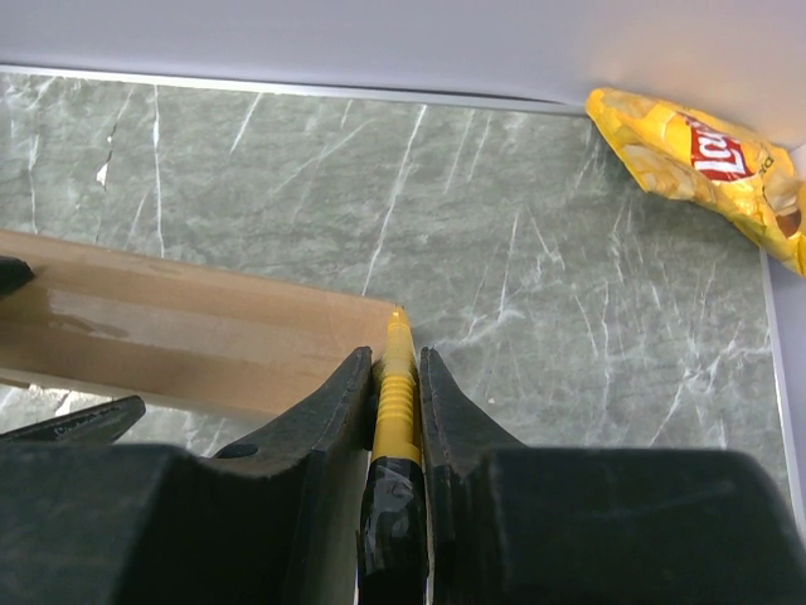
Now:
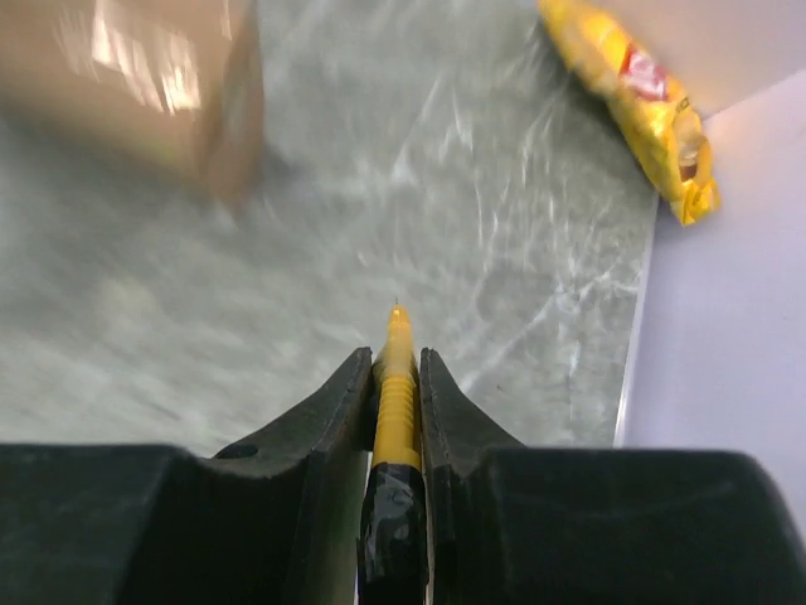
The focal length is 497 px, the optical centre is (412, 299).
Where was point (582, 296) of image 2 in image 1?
[712, 374]
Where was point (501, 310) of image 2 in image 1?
[634, 411]
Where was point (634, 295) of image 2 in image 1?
[768, 356]
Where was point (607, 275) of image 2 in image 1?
[733, 344]
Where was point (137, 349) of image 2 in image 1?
hidden
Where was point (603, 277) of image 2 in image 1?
[729, 348]
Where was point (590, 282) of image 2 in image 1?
[716, 357]
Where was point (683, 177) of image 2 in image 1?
[785, 231]
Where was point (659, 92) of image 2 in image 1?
[738, 168]
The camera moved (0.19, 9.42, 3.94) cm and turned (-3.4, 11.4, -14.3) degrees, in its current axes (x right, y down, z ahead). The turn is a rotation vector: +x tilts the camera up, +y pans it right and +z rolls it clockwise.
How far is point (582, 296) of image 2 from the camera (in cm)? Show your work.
Same point in image 1: (712, 374)
Lens distortion: small
With the camera's turn undone = (712, 374) rotated by (3.4, -11.4, 14.3) degrees = (568, 392)
Parallax in y = 392 − 296 = 96 px
Pixels from centre = 392 − 299 = 93 px
Depth = (focal length × move down − pixels from centre × move ahead) / parallax = (497 × 9.42 − 93 × 3.94) / 96 = (4681.74 − 366.42) / 96 = 4315.32 / 96 = 45.0 cm
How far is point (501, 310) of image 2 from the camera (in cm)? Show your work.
Same point in image 1: (634, 411)
Lens distortion: small
With the camera's turn undone = (634, 411) rotated by (3.4, -11.4, 14.3) degrees = (495, 411)
Parallax in y = 411 − 310 = 101 px
Pixels from centre = 411 − 299 = 112 px
Depth = (focal length × move down − pixels from centre × move ahead) / parallax = (497 × 9.42 − 112 × 3.94) / 101 = (4681.74 − 441.28) / 101 = 4240.46 / 101 = 42.0 cm
